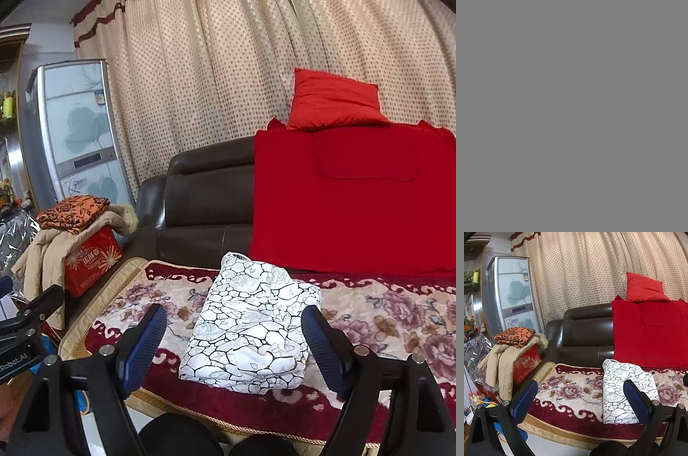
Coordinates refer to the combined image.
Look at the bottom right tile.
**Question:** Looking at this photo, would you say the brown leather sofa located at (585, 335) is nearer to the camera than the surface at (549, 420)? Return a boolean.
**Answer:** False

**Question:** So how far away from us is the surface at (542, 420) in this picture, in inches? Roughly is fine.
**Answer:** Approximately 16 in

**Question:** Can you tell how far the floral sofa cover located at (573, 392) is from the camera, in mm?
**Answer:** Approximately 550 mm

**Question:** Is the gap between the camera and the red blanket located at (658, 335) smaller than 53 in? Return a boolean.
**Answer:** True

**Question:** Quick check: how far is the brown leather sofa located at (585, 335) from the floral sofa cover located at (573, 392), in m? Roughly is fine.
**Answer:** Approximately 0.49 m

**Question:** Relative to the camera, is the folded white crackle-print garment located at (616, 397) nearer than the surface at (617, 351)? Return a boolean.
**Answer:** True

